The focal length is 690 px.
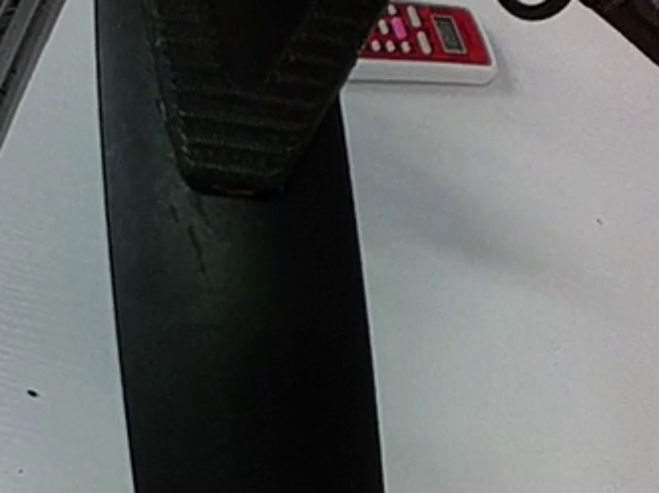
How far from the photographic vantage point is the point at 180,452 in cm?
9.7

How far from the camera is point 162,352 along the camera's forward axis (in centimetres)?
9.9

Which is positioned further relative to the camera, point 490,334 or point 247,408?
point 490,334

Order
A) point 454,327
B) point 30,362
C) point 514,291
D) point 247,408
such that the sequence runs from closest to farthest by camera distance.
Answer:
point 247,408, point 30,362, point 454,327, point 514,291

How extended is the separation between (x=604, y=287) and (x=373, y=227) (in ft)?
0.501

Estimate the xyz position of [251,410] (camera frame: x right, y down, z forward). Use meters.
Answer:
(-0.011, 0.024, 0.099)

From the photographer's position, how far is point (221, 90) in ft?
0.332

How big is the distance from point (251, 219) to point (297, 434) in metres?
0.033

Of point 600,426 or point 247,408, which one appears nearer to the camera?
point 247,408

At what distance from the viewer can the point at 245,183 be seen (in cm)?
10.3

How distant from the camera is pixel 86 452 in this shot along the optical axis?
25.3 cm

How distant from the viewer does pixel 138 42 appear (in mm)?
103

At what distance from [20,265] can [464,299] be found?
0.215m

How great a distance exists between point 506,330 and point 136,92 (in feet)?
0.926

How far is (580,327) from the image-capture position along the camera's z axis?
0.369 metres

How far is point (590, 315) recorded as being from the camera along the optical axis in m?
0.375

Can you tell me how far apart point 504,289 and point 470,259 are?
0.025 m

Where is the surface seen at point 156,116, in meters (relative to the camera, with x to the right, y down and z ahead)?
(-0.027, -0.021, 0.103)

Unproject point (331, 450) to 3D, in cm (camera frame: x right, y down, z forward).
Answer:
(0.1, 3.1, 10.0)

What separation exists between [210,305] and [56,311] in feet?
0.640

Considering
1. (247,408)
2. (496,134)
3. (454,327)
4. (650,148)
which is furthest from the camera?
(650,148)

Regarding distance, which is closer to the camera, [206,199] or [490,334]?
[206,199]

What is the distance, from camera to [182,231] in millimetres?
102
